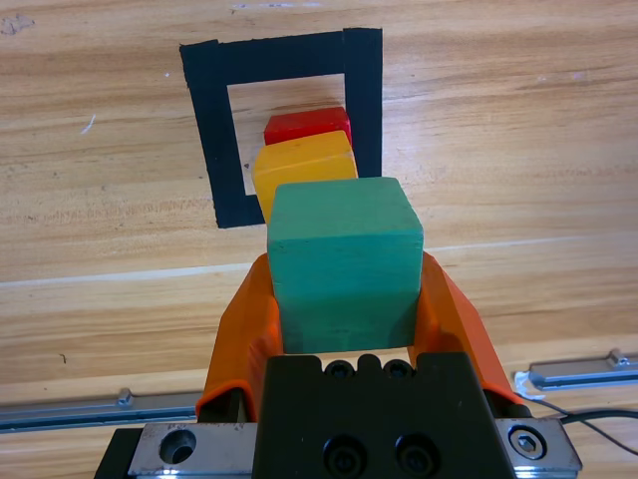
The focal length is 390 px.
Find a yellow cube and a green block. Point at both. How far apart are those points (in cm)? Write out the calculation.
Yellow cube: at (322, 157), depth ≈ 14.8 cm
Green block: at (344, 237), depth ≈ 9.8 cm
Gap in the image plane ≈ 3.1 cm
Depth gap = 14.8 − 9.8 = 5.0 cm
Total distance = √(gap in the image plane² + depth gap²) = √(3.1² + 5.0²) = 5.9 cm
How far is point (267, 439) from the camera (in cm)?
6.5
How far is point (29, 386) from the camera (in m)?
0.307
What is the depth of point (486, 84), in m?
0.210
